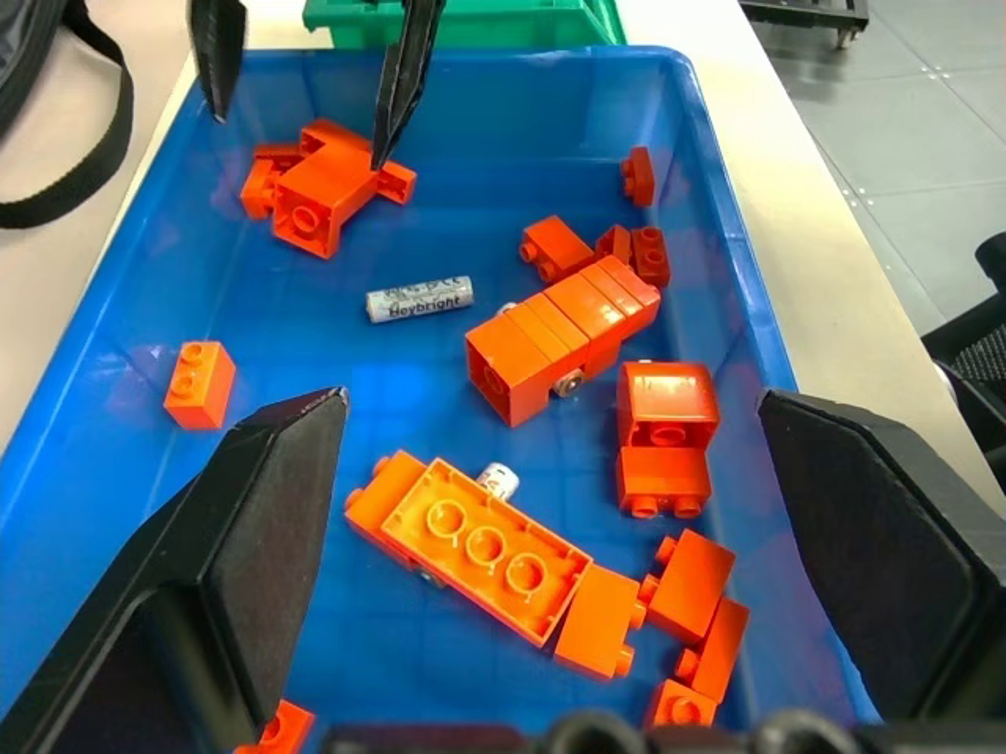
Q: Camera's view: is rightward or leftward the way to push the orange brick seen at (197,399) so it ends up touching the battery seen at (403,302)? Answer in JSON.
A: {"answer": "rightward"}
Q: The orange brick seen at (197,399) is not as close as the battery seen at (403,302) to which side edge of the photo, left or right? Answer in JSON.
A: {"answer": "right"}
